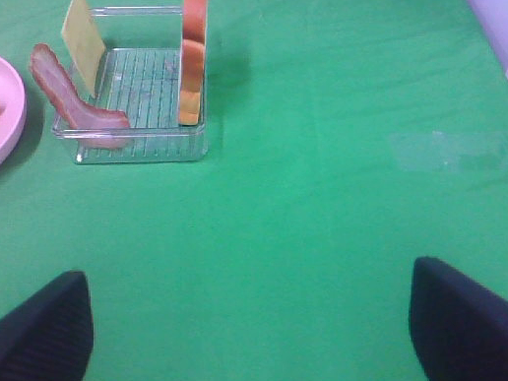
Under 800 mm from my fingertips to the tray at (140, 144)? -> yes
